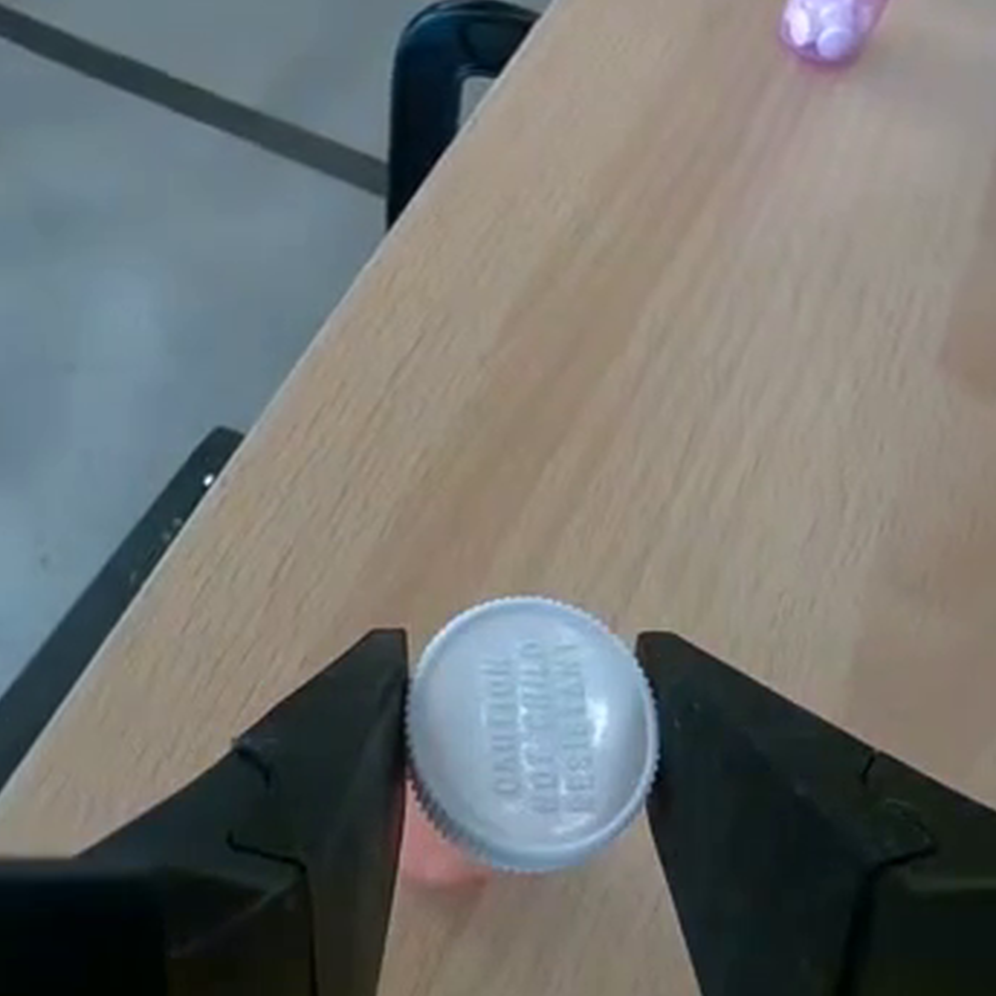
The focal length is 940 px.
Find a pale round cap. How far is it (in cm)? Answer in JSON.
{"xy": [534, 722], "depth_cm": 9.1}
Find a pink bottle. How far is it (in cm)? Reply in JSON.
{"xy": [809, 33], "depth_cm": 22.3}
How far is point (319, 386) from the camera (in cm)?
17.6
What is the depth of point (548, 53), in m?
0.218
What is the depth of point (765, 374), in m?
0.183
